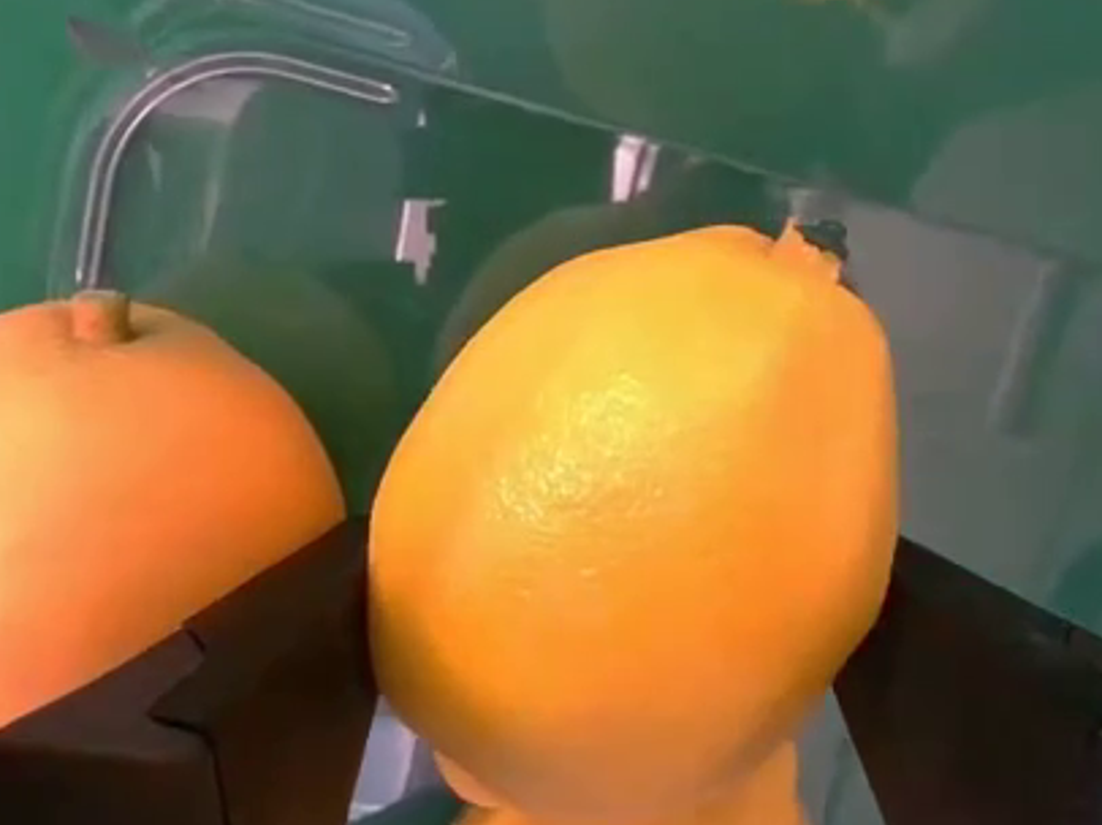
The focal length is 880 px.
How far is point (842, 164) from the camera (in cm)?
13.2
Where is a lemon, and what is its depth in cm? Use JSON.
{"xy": [631, 525], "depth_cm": 7.4}
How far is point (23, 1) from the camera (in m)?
0.122
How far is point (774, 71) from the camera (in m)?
0.128
